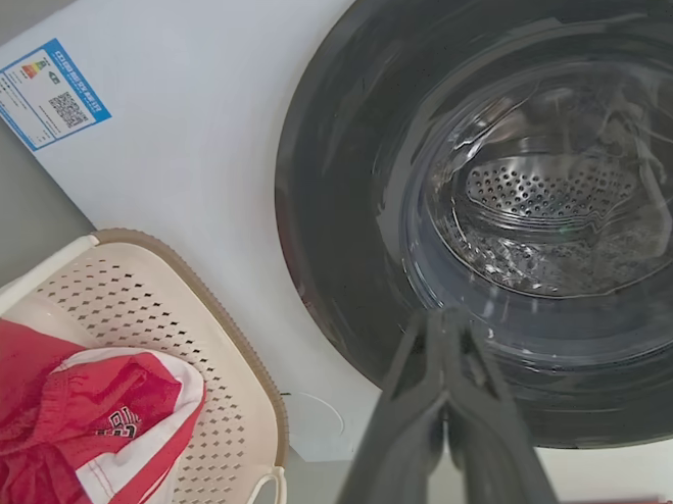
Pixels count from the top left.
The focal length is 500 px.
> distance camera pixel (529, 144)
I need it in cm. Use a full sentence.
In this image, the depth of pixel (529, 144) is roughly 38.0cm.
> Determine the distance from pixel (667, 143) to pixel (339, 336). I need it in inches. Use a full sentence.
The 3D distance between pixel (667, 143) and pixel (339, 336) comes to 13.0in.
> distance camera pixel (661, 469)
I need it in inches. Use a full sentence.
Looking through the camera, pixel (661, 469) is about 41.7in away.
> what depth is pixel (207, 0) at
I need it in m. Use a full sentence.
Looking through the camera, pixel (207, 0) is about 0.366m away.
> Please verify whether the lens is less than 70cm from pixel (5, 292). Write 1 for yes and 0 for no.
1
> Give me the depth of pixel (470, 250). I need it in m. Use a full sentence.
Pixel (470, 250) is at a depth of 0.460m.
